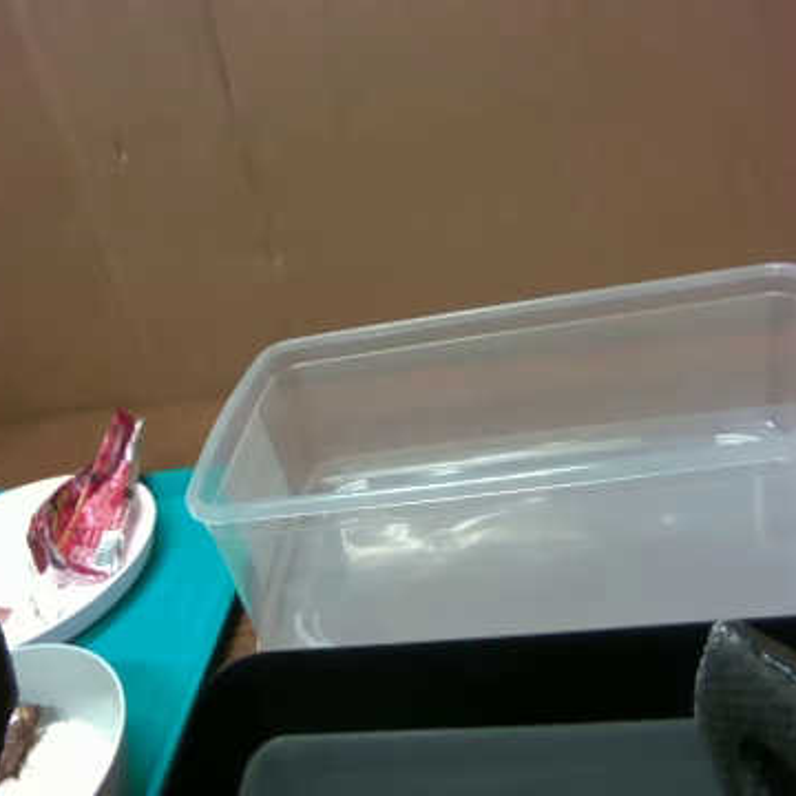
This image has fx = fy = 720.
Prompt: The bowl at <65, 677>: still ahead of the fingertips after they advance 6.6 cm in the direction they face? Format: JSON
Response: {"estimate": true}

Prompt: teleop check: sideways distance from claw to the bowl at <65, 677> (cm)? Format: JSON Count right as positive.
Response: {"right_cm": -12.8}

Prompt: How far should the fingers shift up or down, in the wrist frame, to be in line with the bowl at <65, 677> (cm)? Format: JSON Positive means up.
Response: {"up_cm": -17.4}

